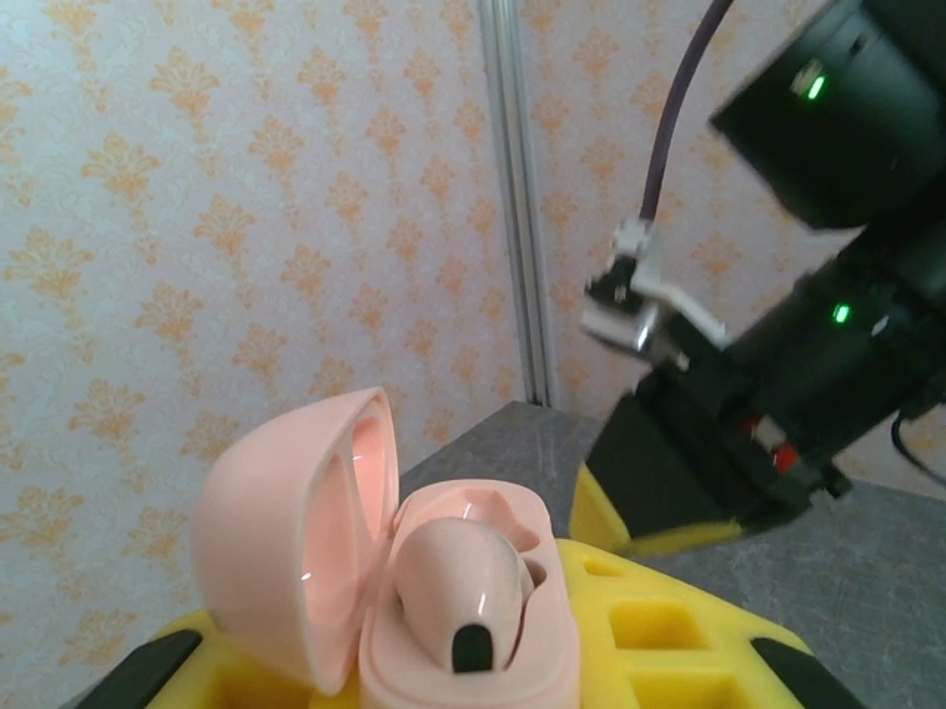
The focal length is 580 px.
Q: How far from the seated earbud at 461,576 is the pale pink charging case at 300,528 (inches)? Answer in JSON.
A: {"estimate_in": 0.7}
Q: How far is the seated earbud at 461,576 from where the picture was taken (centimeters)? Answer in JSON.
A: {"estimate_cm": 5.8}
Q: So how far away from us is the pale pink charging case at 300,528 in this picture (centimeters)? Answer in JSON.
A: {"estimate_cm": 5.4}
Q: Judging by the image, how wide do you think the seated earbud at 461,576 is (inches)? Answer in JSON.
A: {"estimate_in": 0.6}
